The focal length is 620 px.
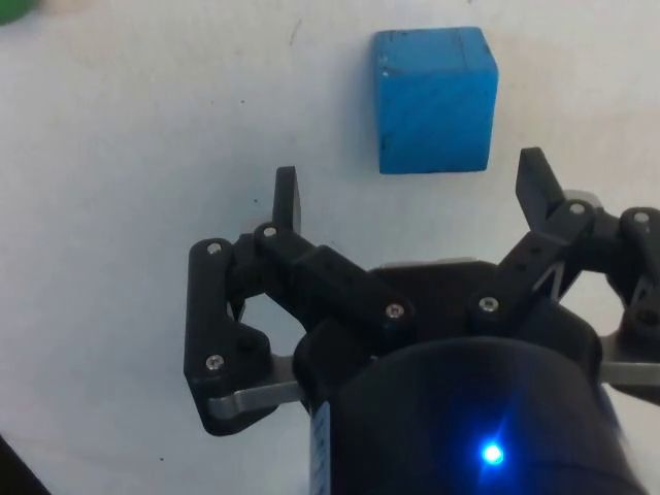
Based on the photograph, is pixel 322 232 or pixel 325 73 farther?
pixel 322 232

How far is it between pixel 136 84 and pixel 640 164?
266mm

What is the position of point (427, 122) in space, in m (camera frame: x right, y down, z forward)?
(0.040, -0.058, 0.266)

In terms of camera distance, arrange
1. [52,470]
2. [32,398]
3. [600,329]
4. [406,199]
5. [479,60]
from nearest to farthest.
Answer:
[479,60], [406,199], [600,329], [32,398], [52,470]

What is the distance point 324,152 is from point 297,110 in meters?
0.027

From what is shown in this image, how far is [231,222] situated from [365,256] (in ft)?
0.275

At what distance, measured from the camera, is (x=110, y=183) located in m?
0.354

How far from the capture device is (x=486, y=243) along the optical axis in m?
0.376

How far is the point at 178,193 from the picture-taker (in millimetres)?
357

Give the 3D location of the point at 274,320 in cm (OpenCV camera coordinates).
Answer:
(-3.9, 4.2, 42.5)

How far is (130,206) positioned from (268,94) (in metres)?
0.110

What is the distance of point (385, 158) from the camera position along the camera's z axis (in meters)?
0.280

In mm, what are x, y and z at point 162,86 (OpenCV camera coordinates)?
(-85, -86, 316)

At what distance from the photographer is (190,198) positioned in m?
0.359

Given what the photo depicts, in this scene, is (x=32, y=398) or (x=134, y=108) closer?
(x=134, y=108)

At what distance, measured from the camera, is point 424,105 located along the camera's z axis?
262 mm

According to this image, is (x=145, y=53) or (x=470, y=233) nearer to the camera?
(x=145, y=53)

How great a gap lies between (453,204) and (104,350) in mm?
265

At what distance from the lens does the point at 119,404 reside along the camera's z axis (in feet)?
1.602

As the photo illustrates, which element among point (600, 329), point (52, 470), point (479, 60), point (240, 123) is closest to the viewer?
point (479, 60)

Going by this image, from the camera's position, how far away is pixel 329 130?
0.329 meters

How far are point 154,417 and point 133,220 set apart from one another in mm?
197

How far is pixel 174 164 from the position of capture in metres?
0.345
